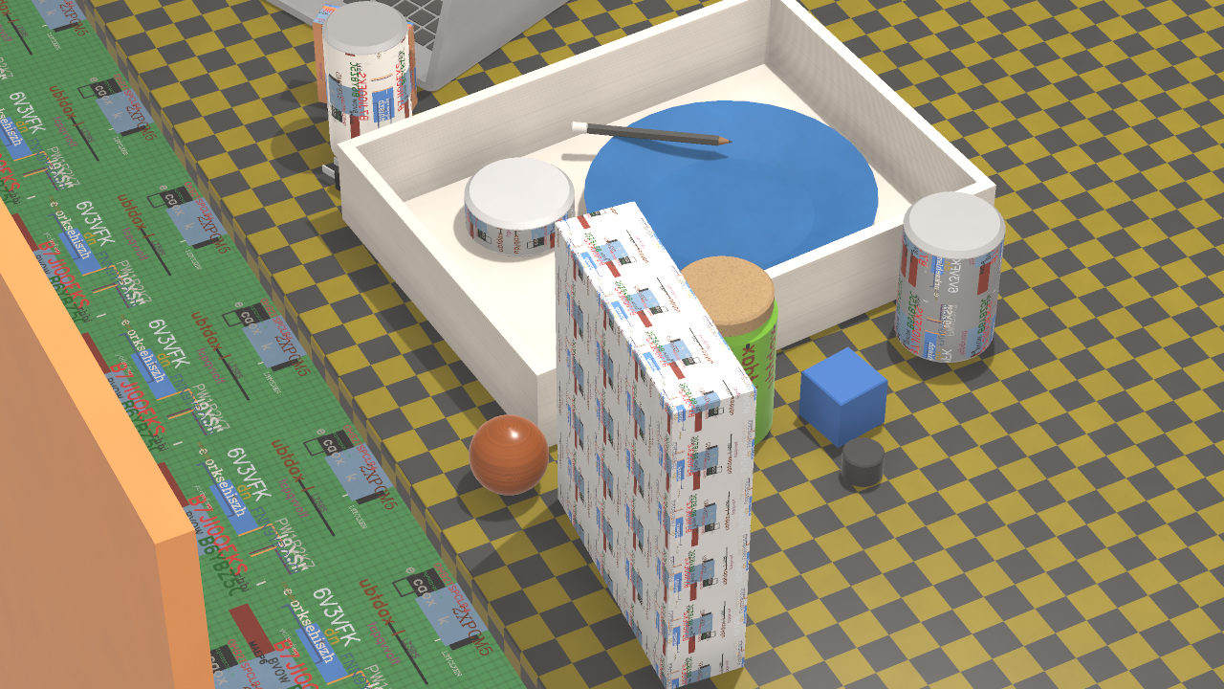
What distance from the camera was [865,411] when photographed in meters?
2.295

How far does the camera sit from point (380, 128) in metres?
2.447

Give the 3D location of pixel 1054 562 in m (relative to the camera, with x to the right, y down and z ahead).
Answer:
(0.307, 0.151, 2.218)

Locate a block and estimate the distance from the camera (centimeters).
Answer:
(842,397), 227.5 centimeters

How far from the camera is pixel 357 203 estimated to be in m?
2.442

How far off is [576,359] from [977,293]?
0.352 meters

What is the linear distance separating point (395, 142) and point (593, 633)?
18.70 inches

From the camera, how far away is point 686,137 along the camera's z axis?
2513mm

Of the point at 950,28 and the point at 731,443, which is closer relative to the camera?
the point at 731,443

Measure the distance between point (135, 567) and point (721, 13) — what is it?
1.132m

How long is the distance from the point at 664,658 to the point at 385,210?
46.2cm

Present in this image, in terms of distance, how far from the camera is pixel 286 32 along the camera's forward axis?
2.658m

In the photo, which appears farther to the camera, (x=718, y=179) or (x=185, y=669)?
(x=718, y=179)

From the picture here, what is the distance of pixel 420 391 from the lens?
2342mm

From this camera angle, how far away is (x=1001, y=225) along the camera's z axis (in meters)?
2.313

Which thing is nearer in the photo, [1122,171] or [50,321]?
[50,321]

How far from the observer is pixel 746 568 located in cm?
208.0

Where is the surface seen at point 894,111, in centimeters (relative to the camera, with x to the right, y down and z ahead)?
(21.9, -18.0, 247.2)
